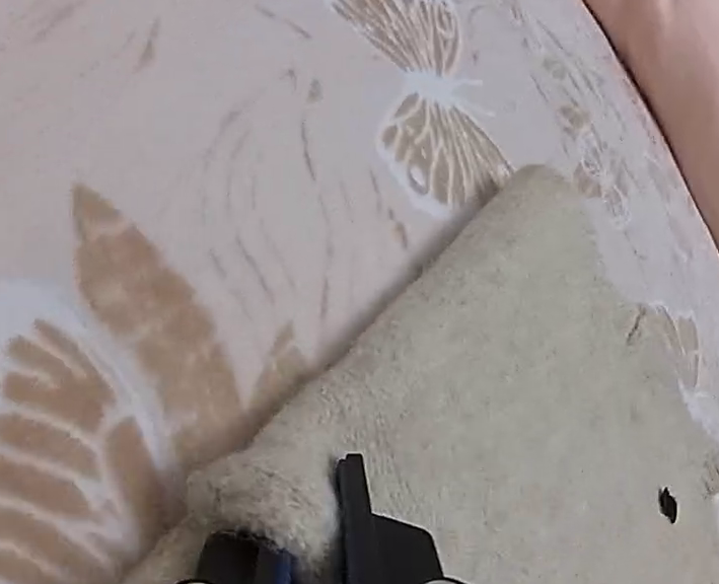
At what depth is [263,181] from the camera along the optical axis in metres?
0.153

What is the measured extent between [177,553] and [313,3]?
0.177m

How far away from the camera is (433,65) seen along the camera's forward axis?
246 mm

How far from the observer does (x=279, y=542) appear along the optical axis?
0.092m

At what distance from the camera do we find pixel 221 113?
0.492 ft

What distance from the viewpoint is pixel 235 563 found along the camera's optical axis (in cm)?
8.6

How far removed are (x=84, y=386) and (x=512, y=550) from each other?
0.125 metres

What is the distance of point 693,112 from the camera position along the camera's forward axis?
1.909 ft

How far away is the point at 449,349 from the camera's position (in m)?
0.172

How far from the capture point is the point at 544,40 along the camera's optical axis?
15.28 inches

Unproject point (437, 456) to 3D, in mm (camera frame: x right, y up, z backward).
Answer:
(20, -41, -154)

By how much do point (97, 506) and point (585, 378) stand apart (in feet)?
0.598

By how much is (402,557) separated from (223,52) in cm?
13.3

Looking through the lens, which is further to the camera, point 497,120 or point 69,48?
point 497,120

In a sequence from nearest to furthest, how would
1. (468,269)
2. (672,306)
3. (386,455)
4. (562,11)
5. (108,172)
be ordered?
1. (108,172)
2. (386,455)
3. (468,269)
4. (672,306)
5. (562,11)

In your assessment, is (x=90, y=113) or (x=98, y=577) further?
(x=90, y=113)

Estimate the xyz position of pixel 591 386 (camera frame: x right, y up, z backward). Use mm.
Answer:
(90, -36, -227)

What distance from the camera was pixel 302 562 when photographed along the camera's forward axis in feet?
0.306

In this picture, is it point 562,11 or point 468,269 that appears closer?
point 468,269

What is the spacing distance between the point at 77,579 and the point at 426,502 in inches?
3.33

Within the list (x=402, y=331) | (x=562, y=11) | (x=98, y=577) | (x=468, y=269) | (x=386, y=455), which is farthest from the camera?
(x=562, y=11)

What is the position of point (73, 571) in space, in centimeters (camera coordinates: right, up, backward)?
(-4.7, -4.7, -8.9)

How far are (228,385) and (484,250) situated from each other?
107mm
